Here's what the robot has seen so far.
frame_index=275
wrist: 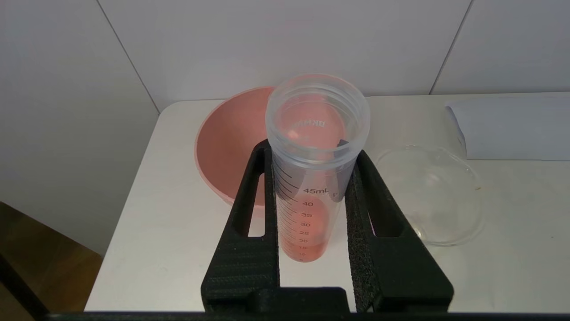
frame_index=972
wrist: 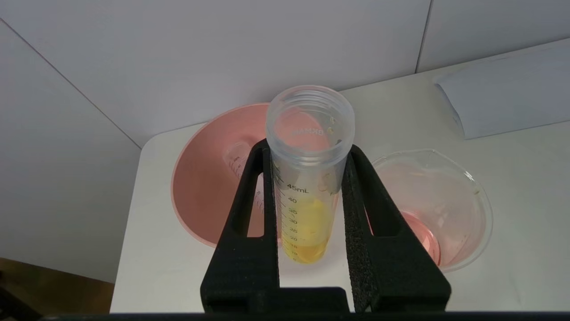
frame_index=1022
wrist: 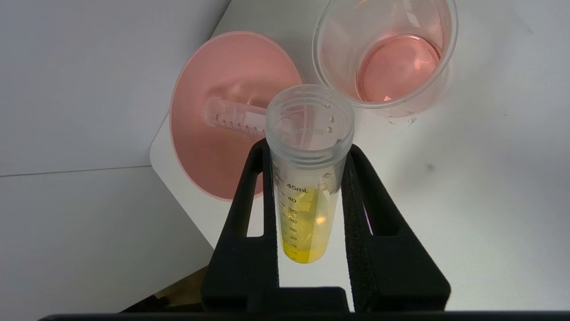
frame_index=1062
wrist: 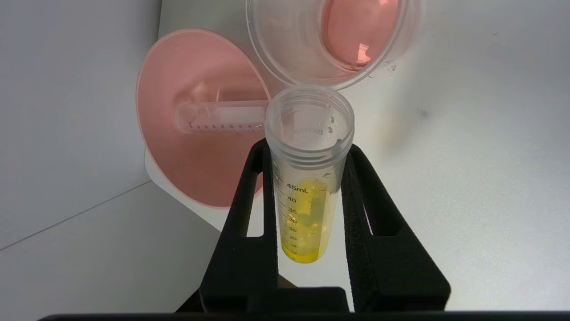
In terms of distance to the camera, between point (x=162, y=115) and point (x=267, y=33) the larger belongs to point (x=162, y=115).
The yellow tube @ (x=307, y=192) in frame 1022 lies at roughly 116 mm from the camera.
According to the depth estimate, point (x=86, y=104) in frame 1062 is 289 mm from the camera.
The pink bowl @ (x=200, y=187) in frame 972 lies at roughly 293 mm from the camera.
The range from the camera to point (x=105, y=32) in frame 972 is 275 mm.
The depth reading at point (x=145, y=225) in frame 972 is 334 mm.
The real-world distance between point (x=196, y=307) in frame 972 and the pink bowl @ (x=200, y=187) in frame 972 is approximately 115 mm.
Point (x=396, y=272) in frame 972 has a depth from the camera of 68 mm.
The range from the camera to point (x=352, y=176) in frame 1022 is 106 mm.
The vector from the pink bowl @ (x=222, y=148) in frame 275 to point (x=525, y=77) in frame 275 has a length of 406 mm.
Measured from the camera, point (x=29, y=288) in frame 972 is 1164 mm away.
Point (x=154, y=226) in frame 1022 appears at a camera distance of 541 mm.
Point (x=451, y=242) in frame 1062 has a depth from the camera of 248 mm.
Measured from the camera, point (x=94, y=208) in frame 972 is 514 mm away.
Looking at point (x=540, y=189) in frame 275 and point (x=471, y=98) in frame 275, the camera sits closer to point (x=540, y=189) in frame 275.
